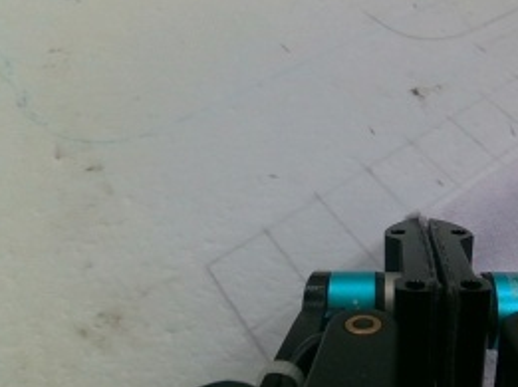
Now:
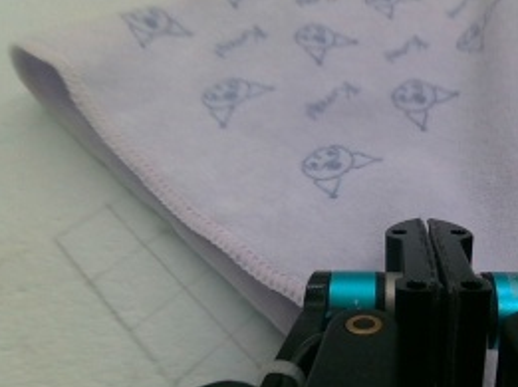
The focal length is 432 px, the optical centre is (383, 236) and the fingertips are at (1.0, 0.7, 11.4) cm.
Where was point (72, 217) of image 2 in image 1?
[225, 241]
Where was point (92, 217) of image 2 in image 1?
[248, 243]
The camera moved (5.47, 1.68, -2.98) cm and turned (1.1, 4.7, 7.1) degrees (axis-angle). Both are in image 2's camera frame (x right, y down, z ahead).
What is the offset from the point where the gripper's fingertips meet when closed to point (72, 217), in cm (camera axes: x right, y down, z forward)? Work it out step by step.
In image 1: (225, 241)
Lens distortion: small
With the camera's turn undone = (225, 241) rotated by (-1.1, -4.7, -7.1) degrees = (186, 272)
Disparity in x = 186 − 72 = 114 px
Pixels from centre = 186 − 383 = -197 px
Depth = (focal length × move right − pixels from centre × move ahead) / disparity = (432 × 5.47 − (-197) × (-2.98)) / 114 = (2363.04 − 587.06) / 114 = 1775.98 / 114 = 15.6 cm
Right of the camera = (x − centre x) × depth / focal length = (72 − 383) × 15.6 / 432 = -11.2 cm
Down from the camera = (y − centre y) × depth / focal length = (217 − 236) × 15.6 / 432 = -0.7 cm
From the fingertips = (right, down, depth) − fingertips = (-11.2, -0.7, 15.6) − (1.0, 0.7, 11.4) = (-12.2, -1.4, 4.2) cm
Would closing now pinch that exact spot? no
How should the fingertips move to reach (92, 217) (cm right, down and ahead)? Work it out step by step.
In image 1: (248, 243)
Lens distortion: small
With the camera's turn undone = (248, 243) rotated by (-1.1, -4.7, -7.1) degrees = (210, 271)
Disparity in x = 210 − 92 = 118 px
Pixels from centre = 210 − 383 = -173 px
Depth = (focal length × move right − pixels from centre × move ahead) / disparity = (432 × 5.47 − (-173) × (-2.98)) / 118 = (2363.04 − 515.54) / 118 = 1847.5 / 118 = 15.7 cm
Right of the camera = (x − centre x) × depth / focal length = (92 − 383) × 15.7 / 432 = -10.6 cm
Down from the camera = (y − centre y) × depth / focal length = (217 − 236) × 15.7 / 432 = -0.7 cm
From the fingertips = (right, down, depth) − fingertips = (-10.6, -0.7, 15.7) − (1.0, 0.7, 11.4) = (-11.6, -1.4, 4.3) cm
Would closing now pinch that exact spot? no
